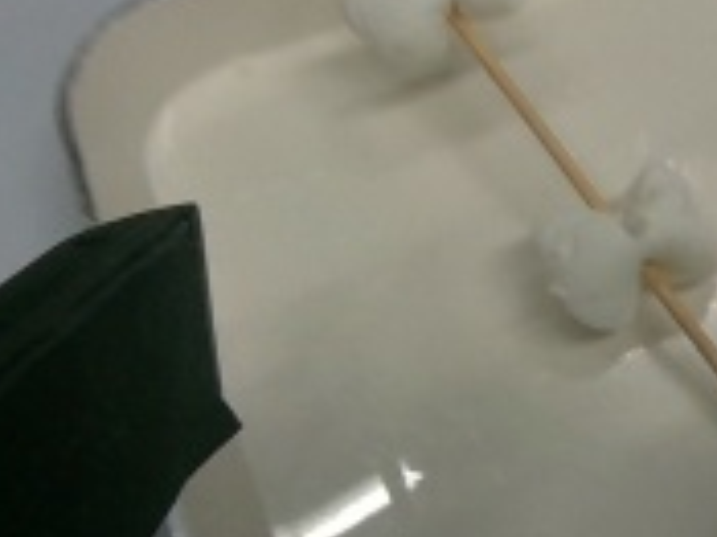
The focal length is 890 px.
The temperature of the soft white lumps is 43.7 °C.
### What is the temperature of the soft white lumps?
The soft white lumps are at 43.7 °C.

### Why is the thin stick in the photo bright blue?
The stick isn't blue; it is a light brown, wood-like colour.

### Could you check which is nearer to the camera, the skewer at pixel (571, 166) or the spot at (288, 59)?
skewer at pixel (571, 166)

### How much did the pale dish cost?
I can't tell the dish's price from the photo.

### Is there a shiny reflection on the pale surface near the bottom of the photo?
Yes, there is a bright reflection near the bottom.

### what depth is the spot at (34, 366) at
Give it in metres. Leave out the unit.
0.071

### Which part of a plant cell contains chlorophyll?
The chloroplasts

